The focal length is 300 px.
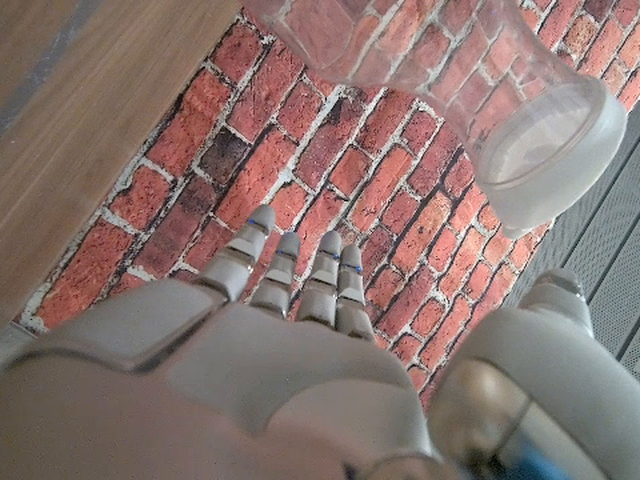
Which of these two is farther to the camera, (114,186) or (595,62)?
(595,62)

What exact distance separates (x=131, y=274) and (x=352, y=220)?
409 millimetres

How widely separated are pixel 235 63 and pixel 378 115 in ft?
0.90

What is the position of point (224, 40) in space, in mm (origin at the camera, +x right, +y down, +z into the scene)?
(-155, -309, 537)

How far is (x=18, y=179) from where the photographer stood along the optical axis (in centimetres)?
33.9

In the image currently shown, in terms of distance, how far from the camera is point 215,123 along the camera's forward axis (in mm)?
556

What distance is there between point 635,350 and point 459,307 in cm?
87.1

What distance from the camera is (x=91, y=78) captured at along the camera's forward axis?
33.7 centimetres

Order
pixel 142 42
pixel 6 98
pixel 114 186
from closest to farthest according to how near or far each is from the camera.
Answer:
pixel 6 98
pixel 142 42
pixel 114 186

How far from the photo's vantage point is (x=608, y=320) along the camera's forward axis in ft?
3.43

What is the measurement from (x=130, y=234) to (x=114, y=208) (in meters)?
0.04

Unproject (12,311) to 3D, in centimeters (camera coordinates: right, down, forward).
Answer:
(-44.8, 9.9, 50.2)

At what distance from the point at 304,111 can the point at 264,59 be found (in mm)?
101

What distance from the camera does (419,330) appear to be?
68.5 centimetres

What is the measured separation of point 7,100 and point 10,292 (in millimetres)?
304

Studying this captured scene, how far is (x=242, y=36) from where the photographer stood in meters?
0.54

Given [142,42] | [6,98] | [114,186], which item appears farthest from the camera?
[114,186]

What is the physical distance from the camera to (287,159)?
588 millimetres

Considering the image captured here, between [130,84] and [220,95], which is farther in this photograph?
[220,95]

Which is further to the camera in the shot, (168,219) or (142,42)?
(168,219)

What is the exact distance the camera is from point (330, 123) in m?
0.60

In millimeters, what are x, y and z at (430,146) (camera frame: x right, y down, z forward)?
(242, -189, 625)

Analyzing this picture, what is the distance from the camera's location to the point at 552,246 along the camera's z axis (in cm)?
136.9
